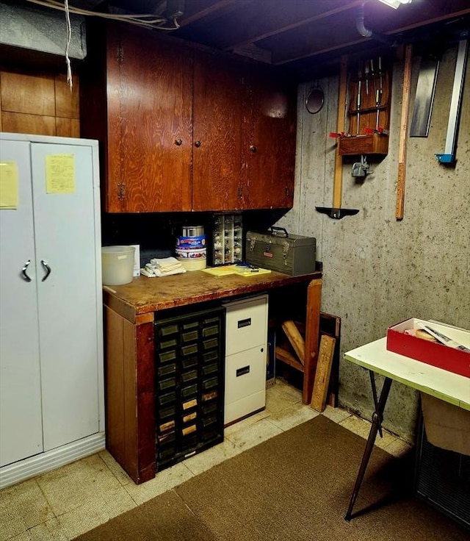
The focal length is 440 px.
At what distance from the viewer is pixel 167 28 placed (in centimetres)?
239

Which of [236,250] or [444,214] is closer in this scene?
[444,214]

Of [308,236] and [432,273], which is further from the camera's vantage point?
[308,236]

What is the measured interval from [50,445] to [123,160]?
159cm

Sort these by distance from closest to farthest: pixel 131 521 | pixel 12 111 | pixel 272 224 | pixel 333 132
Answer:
1. pixel 131 521
2. pixel 12 111
3. pixel 333 132
4. pixel 272 224

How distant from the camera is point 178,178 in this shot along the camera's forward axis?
2662mm

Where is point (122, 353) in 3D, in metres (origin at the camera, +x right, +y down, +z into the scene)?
(-0.59, 0.44, 2.33)

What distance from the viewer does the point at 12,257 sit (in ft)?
6.94

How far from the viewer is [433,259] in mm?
2520

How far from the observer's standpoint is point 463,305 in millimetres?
2406

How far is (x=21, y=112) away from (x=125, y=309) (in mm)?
1262

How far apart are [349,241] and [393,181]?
49cm

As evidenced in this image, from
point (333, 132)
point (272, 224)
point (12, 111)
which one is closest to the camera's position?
point (12, 111)

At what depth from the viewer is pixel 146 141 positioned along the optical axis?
2.49 meters

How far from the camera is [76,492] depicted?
7.34 ft

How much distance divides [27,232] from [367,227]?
199 cm

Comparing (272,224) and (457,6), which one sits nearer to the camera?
(457,6)

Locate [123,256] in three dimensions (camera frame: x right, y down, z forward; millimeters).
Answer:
(-653, -79, 2578)

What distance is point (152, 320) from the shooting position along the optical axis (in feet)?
7.29

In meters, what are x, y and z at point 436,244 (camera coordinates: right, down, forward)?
(1.14, -0.15, 2.50)

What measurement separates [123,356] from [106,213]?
98cm

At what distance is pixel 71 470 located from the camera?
2406mm

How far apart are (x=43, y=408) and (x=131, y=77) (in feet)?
5.97
